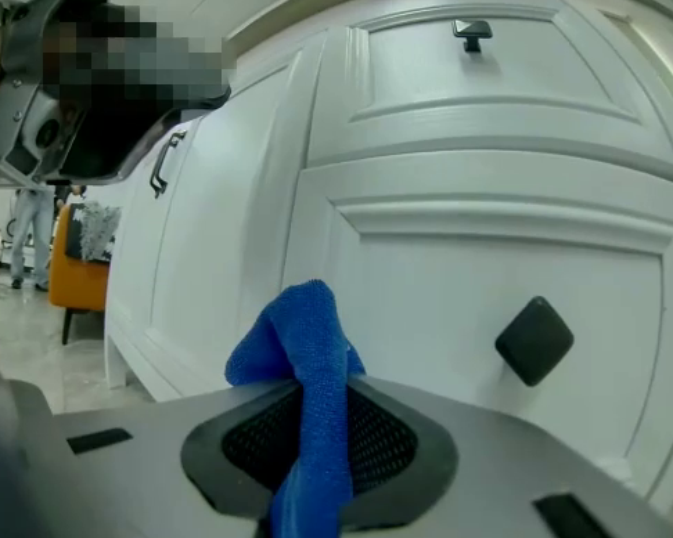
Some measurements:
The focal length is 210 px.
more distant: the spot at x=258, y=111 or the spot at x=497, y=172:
spot at x=258, y=111
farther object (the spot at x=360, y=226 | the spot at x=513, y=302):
spot at x=360, y=226
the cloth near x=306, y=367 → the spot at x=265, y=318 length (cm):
3
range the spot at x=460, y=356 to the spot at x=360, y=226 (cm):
9
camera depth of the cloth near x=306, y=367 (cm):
9
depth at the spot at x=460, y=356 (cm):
9
